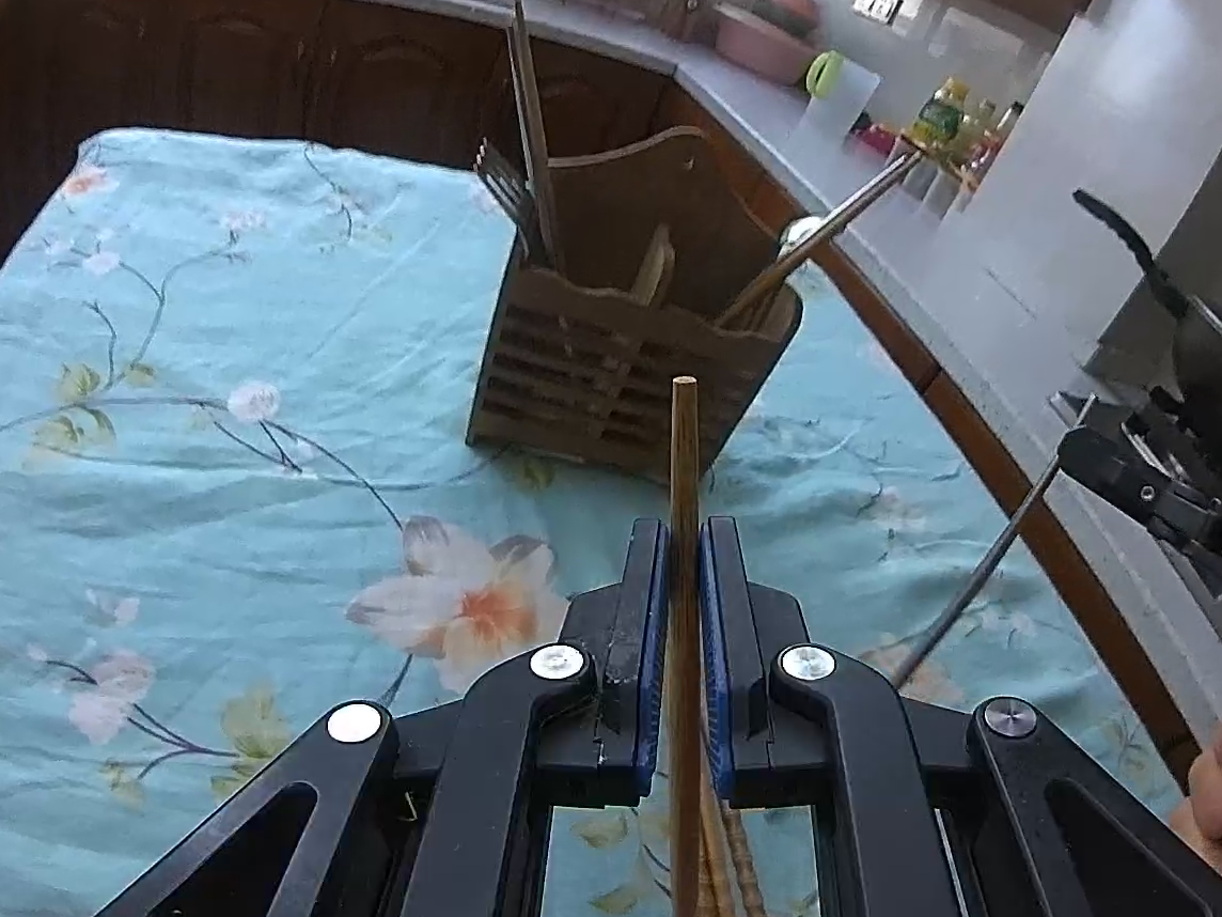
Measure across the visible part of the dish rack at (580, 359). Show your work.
True size ~ 19.2 cm
Edge pixels: (612, 467), (690, 128)
Size in the image = sqrt((690 - 612)**2 + (467 - 128)**2) = 348 px
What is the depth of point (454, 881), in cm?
4.1
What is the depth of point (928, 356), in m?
0.657
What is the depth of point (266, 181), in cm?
45.8
